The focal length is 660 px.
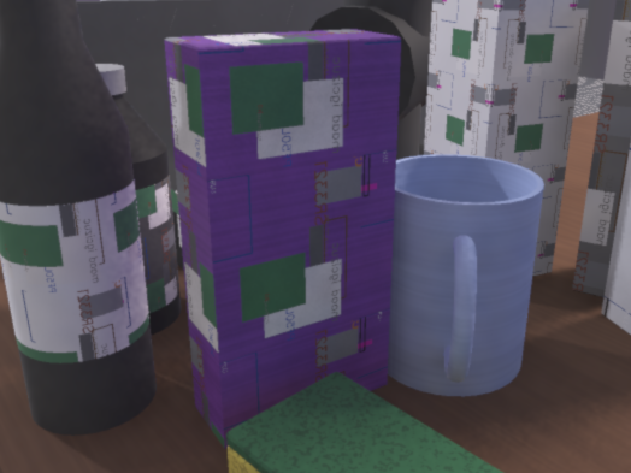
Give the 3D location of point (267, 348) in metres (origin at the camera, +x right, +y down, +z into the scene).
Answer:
(-0.021, 0.050, 0.300)

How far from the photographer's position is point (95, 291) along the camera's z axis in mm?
296

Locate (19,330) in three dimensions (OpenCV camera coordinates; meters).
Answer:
(-0.133, 0.042, 0.306)

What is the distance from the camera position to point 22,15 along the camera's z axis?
260 mm

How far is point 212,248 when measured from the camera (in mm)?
268

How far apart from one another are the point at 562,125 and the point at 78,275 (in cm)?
31.2

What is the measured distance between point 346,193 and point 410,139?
315 millimetres

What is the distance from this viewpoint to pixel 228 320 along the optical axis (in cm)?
28.4

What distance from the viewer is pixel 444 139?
1.479ft

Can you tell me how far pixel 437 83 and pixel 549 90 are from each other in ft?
0.252

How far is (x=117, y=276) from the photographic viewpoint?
30.1 cm

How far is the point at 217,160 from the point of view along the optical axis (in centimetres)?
25.6

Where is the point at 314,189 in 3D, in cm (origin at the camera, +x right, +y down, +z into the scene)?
(0.0, -2.0, 28.4)

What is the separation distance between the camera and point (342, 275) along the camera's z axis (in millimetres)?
309

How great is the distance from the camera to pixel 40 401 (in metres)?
0.318

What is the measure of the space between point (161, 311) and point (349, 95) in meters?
0.195
